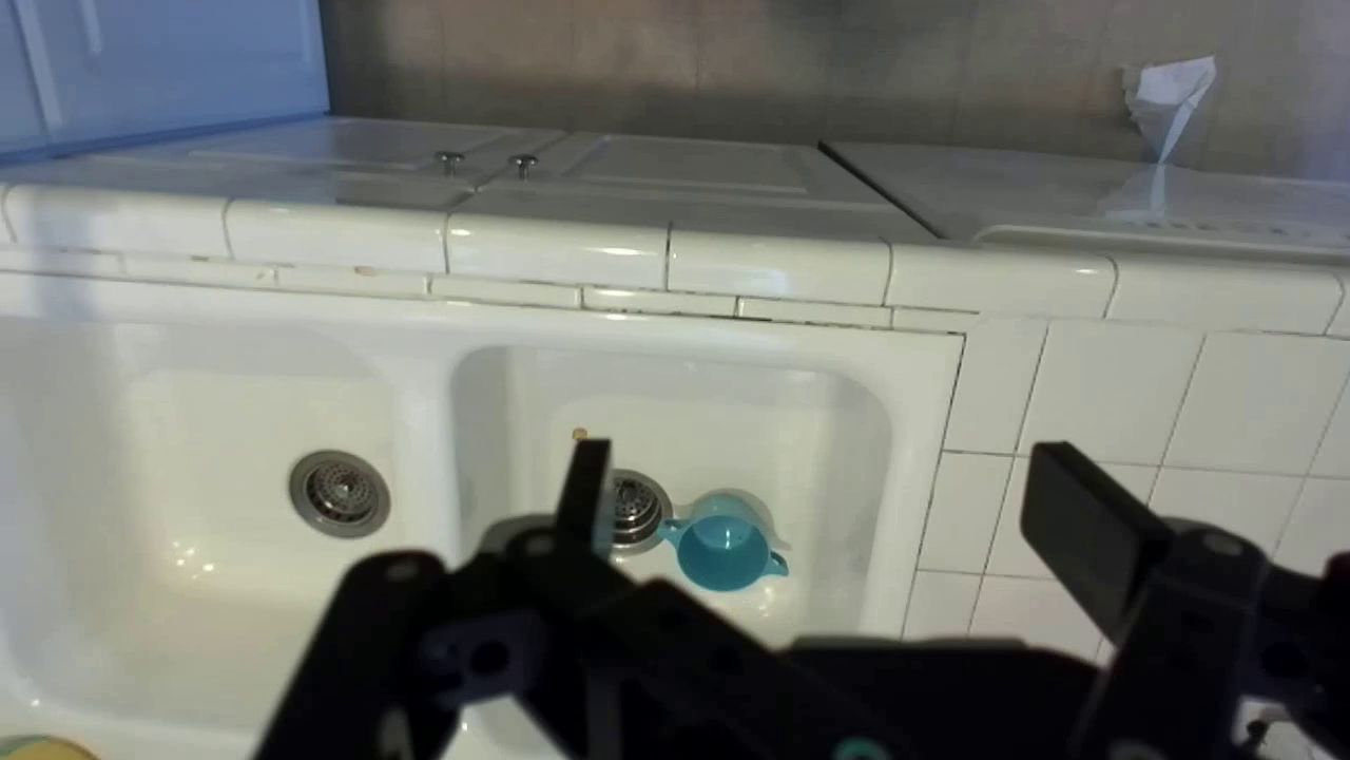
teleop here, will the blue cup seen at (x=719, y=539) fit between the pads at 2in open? No.
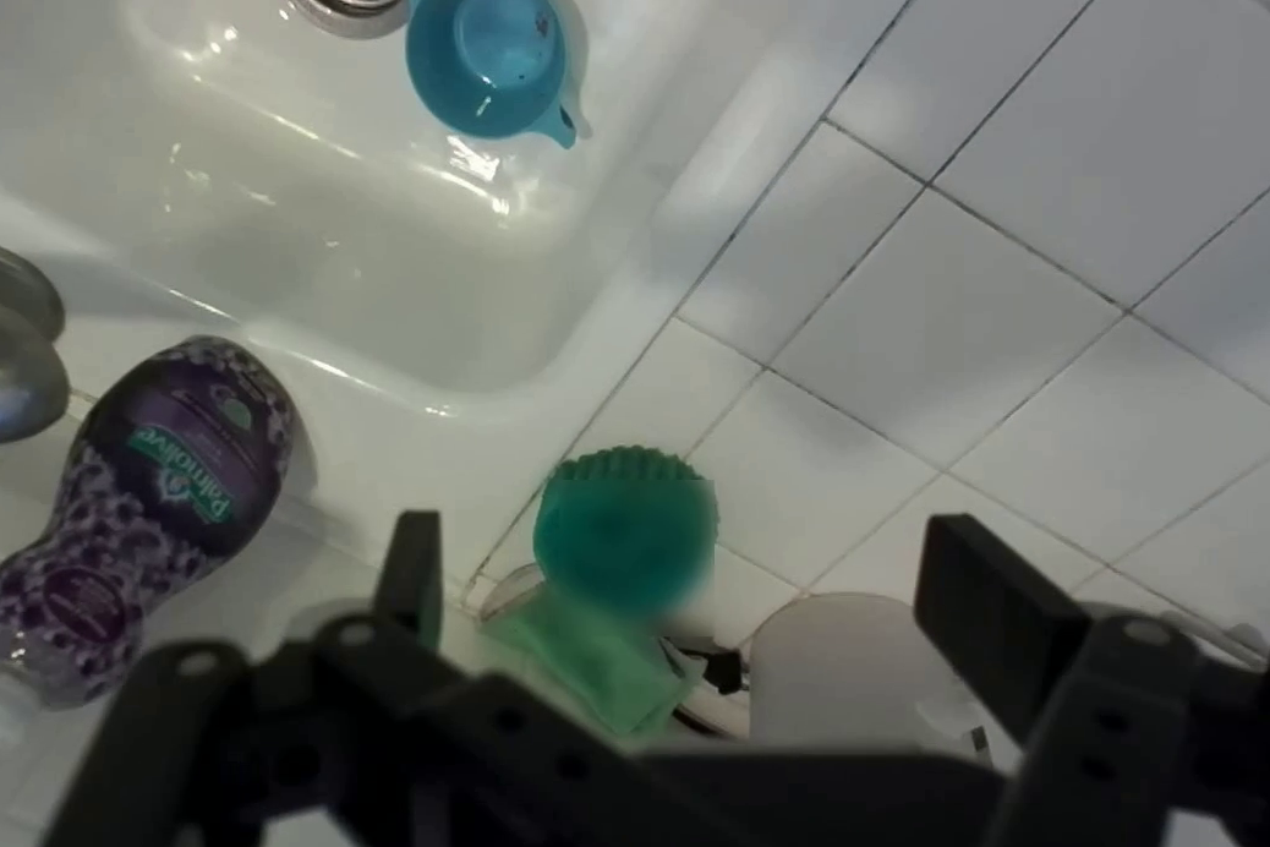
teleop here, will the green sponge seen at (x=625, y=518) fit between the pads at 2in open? No.
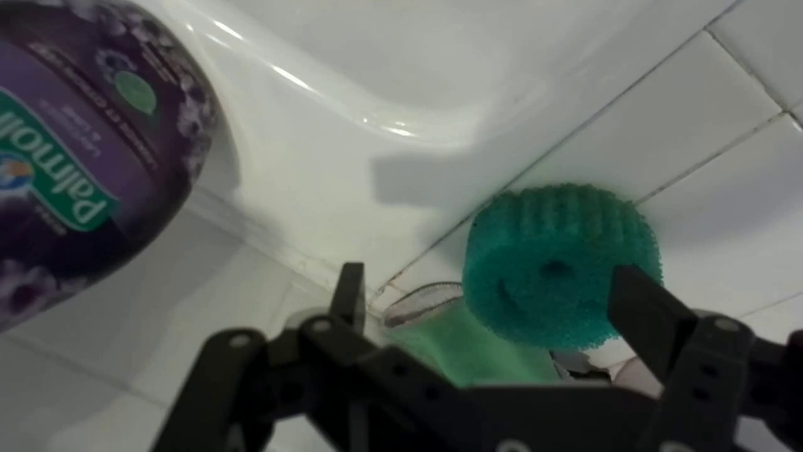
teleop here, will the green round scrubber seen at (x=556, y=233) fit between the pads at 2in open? No.
